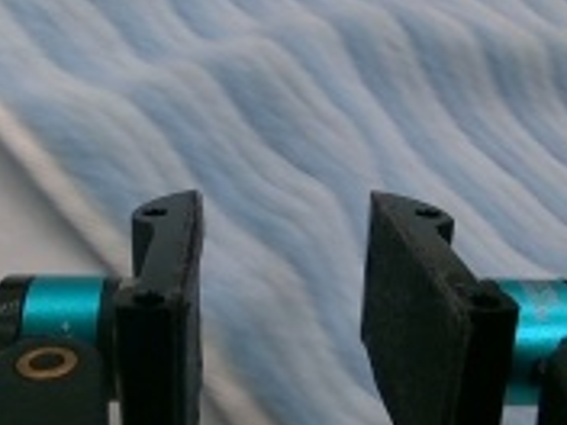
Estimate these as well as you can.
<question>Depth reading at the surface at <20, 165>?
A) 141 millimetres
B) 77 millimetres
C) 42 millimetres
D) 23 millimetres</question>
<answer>A</answer>
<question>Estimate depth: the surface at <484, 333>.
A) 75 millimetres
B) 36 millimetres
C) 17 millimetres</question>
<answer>A</answer>
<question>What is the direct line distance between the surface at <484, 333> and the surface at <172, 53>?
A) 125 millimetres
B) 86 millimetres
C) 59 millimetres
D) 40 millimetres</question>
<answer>A</answer>
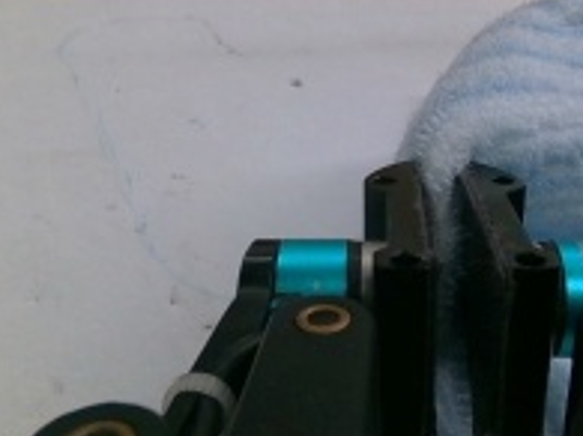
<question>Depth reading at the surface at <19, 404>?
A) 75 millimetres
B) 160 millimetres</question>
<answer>B</answer>
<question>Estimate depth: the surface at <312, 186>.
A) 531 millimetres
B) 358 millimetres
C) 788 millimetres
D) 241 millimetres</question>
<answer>D</answer>
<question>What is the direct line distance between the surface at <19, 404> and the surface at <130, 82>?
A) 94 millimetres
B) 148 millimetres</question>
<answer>B</answer>
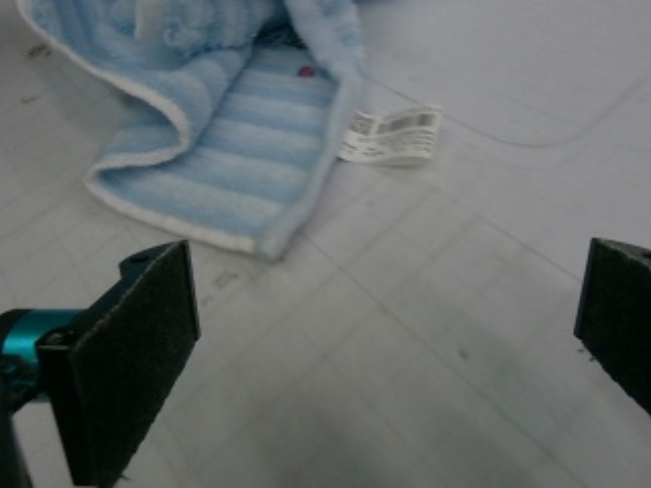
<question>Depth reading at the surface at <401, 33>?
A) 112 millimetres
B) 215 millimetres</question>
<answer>B</answer>
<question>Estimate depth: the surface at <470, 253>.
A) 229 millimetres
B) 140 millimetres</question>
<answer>B</answer>
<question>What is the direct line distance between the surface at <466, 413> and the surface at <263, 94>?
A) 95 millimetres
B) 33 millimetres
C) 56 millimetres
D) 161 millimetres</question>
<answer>D</answer>
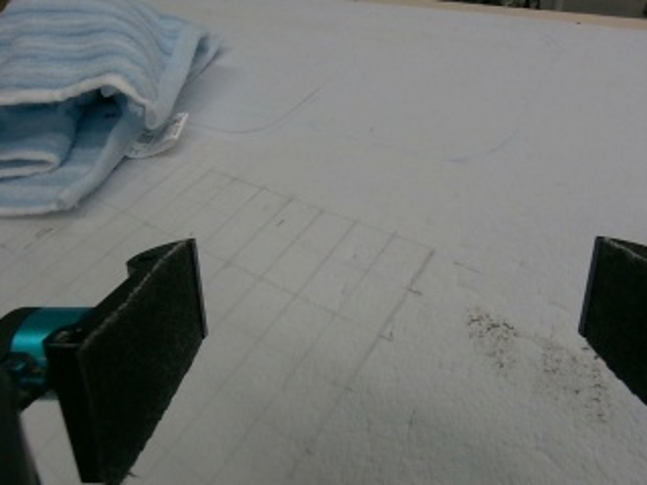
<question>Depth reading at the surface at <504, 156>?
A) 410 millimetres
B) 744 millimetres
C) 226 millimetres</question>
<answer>C</answer>
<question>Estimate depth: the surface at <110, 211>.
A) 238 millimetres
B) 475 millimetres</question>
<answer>A</answer>
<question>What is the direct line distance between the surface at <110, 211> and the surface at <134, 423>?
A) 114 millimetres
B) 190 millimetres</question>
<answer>B</answer>
